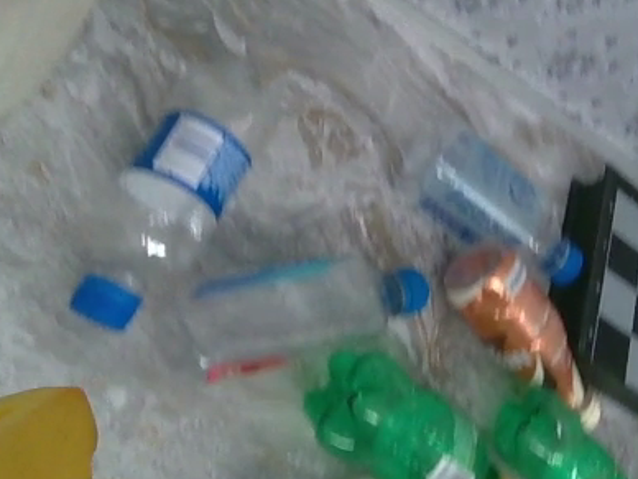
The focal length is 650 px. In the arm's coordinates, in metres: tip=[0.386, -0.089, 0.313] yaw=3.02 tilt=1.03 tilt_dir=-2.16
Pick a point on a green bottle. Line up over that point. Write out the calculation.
Green bottle: pixel (383, 423)
Spot straight below the gripper: (53, 451)
Offset right in the picture ~ 0.150 m
Offset up in the picture ~ 0.016 m
Picture right, in the arm's axes = (cos(yaw), sin(yaw)) = (cos(3.02), sin(3.02)) = (-0.993, 0.121)
Picture up, in the arm's axes = (-sin(yaw), cos(yaw)) = (-0.121, -0.993)
Move = offset right * picture right + offset up * picture up = 0.150 * (-0.993, 0.121) + 0.016 * (-0.121, -0.993) = (-0.151, 0.002) m
Goal = tip + move = (0.386, -0.089) + (-0.151, 0.002) = (0.235, -0.087) m
Length of the move = sqrt((-0.151)**2 + 0.002**2) = 0.151 m
Lined up to begin with (within 0.02 m)? 0.151 >= 0.02, so no
